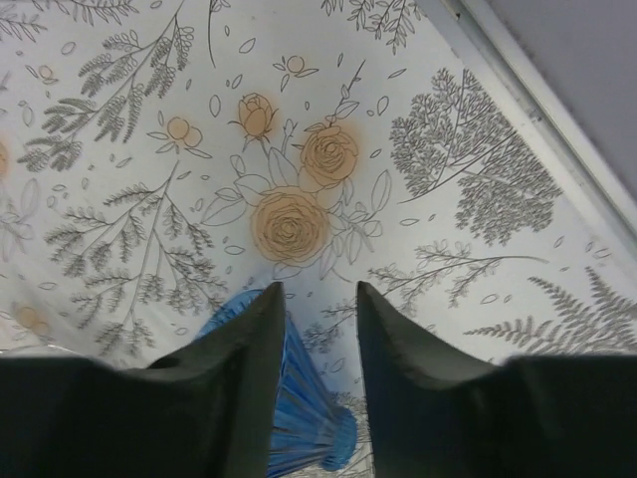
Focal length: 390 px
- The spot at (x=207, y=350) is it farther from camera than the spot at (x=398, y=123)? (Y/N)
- N
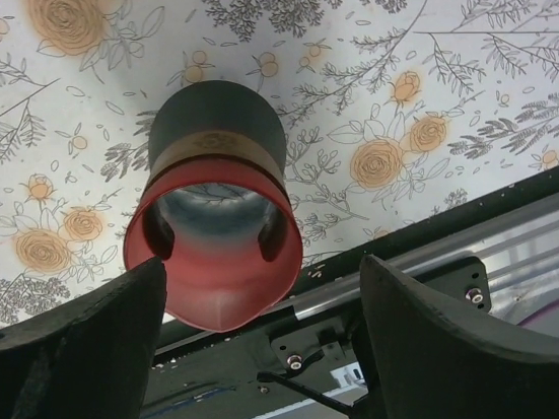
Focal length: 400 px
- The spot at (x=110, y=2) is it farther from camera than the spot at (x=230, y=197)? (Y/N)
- N
